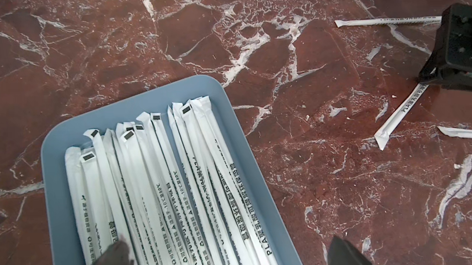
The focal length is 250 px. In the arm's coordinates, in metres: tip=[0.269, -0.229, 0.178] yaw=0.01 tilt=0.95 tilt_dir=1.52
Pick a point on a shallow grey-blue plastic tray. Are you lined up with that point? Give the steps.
Shallow grey-blue plastic tray: at (197, 86)
Going straight down, the gripper lands at: (215, 248)
Error right in the picture ~ -0.025 m
Error up in the picture ~ 0.153 m
Picture right, in the arm's axes = (cos(yaw), sin(yaw)) = (cos(0.01), sin(0.01)) = (1.000, 0.010)
Picture up, in the arm's axes = (-sin(yaw), cos(yaw)) = (-0.010, 1.000)
Move = error right * picture right + error up * picture up = -0.025 * (1.000, 0.010) + 0.153 * (-0.010, 1.000) = (-0.027, 0.153) m
New position = tip + move = (0.269, -0.229) + (-0.027, 0.153) = (0.242, -0.076) m
Distance to move = sqrt((-0.027)**2 + 0.153**2) = 0.155 m
Lined up (within 0.02 m)? 0.155 >= 0.02, so no
